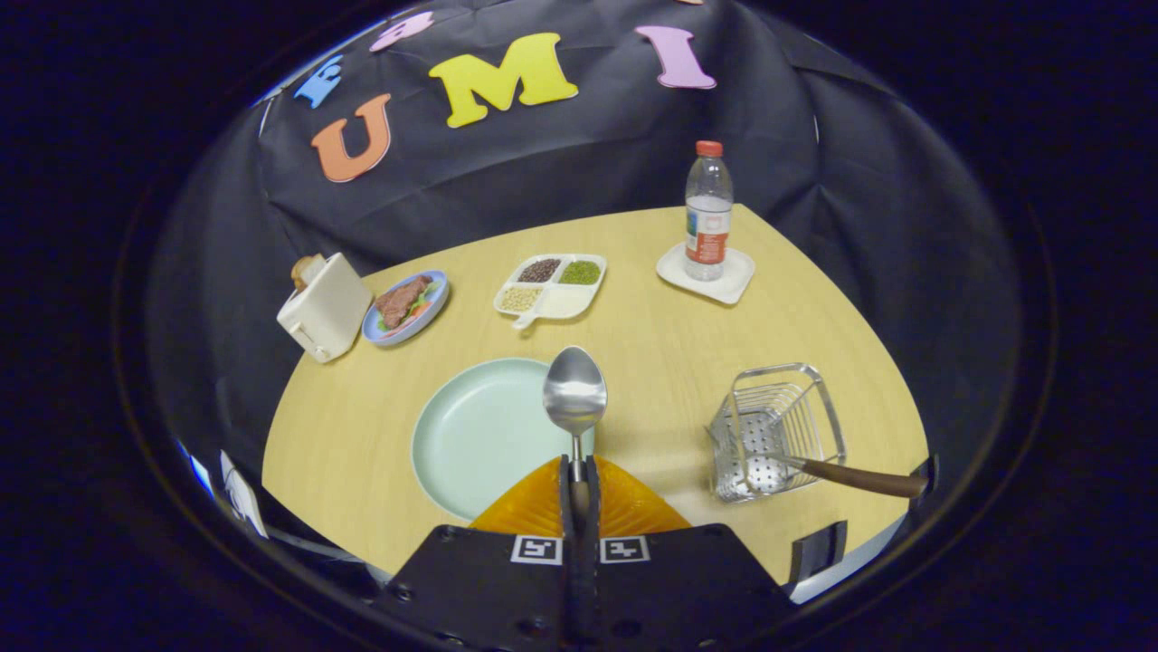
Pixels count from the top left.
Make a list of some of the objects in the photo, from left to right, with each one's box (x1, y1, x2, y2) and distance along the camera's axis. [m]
- blue plate: [362, 270, 450, 347], 0.441 m
- meat steak: [375, 275, 432, 330], 0.457 m
- light green plate: [412, 359, 571, 521], 0.286 m
- white divided dish: [493, 254, 607, 330], 0.424 m
- white divided dish: [656, 242, 755, 304], 0.406 m
- plastic bottle: [685, 140, 734, 281], 0.300 m
- metal wire basket: [707, 363, 846, 503], 0.227 m

